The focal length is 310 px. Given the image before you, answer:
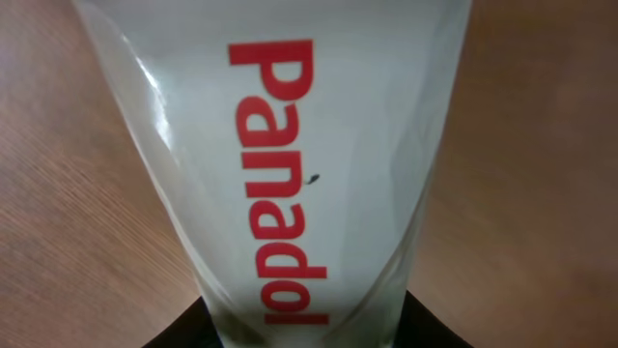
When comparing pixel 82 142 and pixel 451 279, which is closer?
pixel 82 142

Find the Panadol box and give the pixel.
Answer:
(309,165)

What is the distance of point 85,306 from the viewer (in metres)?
0.18

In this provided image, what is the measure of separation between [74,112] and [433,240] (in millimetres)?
202

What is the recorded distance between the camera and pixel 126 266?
0.18m

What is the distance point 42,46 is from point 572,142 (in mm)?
267

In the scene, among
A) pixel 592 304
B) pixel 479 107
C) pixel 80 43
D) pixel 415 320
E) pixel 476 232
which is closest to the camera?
pixel 415 320

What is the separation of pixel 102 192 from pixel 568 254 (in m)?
0.28

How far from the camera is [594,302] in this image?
224mm

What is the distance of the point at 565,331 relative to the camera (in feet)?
0.77

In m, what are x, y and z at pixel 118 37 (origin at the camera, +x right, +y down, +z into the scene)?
(-0.082, -0.059, 0.132)

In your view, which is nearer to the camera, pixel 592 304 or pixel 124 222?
pixel 124 222

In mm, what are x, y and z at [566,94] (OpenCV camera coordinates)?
(135, -42, 163)

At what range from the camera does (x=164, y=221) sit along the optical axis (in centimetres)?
16.9

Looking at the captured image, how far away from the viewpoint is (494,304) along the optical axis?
0.22m

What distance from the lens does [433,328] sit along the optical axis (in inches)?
2.38

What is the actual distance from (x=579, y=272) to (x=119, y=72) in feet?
0.98

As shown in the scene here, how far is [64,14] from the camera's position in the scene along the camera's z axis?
0.13 meters
